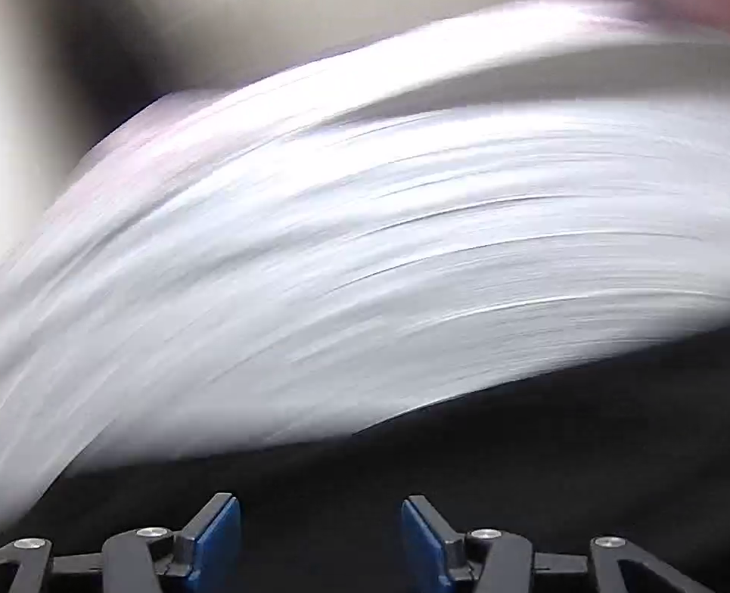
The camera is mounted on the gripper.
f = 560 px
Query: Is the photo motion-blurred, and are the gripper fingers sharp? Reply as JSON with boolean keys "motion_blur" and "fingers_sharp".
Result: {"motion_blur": true, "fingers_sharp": true}
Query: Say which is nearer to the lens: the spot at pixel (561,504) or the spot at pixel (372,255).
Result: The spot at pixel (561,504)
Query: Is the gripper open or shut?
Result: Open
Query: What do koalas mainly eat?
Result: Eucalyptus leaves
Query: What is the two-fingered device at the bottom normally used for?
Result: It is used for grasping and holding objects.
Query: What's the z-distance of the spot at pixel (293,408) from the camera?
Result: 29.7 centimetres
